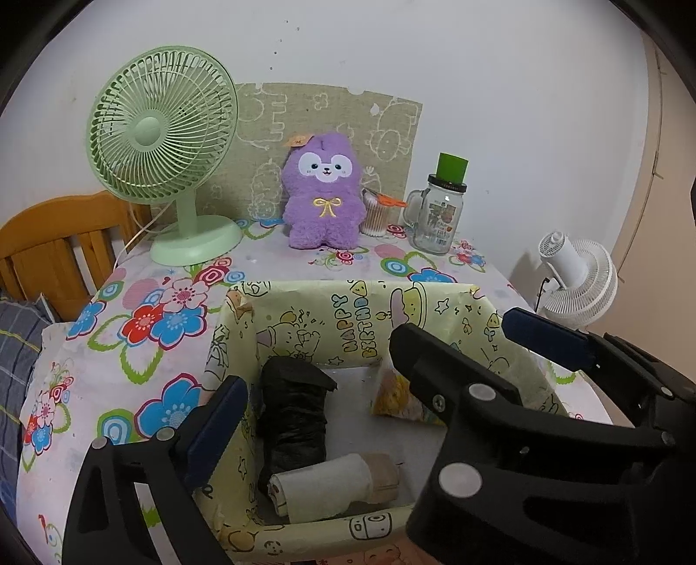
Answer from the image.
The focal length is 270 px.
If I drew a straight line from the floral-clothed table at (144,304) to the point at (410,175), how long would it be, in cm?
53.9 cm
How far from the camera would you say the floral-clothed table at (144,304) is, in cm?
27.0 cm
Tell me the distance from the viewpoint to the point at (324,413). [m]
0.196 m
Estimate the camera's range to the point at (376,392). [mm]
193 mm
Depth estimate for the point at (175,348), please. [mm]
231 mm
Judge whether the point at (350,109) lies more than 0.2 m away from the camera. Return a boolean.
True
